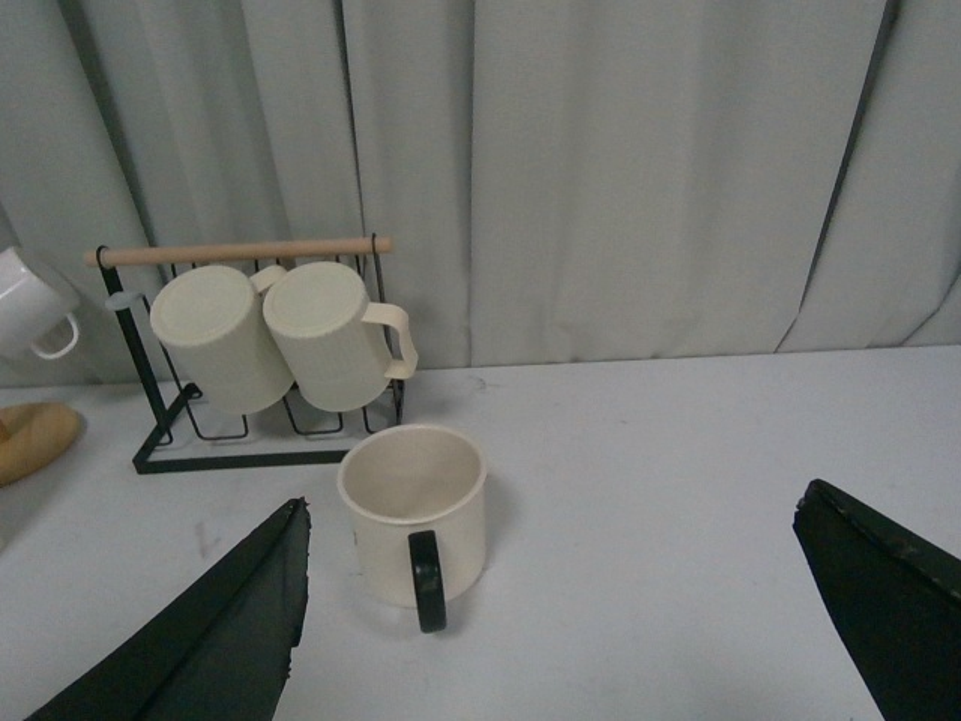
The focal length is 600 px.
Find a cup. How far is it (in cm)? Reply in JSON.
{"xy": [376, 541], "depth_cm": 35.3}
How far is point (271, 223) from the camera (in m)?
0.530
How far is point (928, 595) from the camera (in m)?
0.073
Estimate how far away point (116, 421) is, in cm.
57.9
